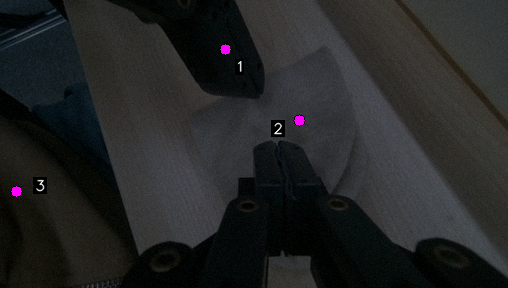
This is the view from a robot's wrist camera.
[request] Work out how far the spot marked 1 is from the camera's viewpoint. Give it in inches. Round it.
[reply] Roughly 3 in.
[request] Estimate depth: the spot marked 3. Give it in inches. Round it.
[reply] Roughly 7 in.
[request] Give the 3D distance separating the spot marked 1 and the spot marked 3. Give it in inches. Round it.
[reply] Roughly 7 in.
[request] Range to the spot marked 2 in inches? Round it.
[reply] Roughly 6 in.
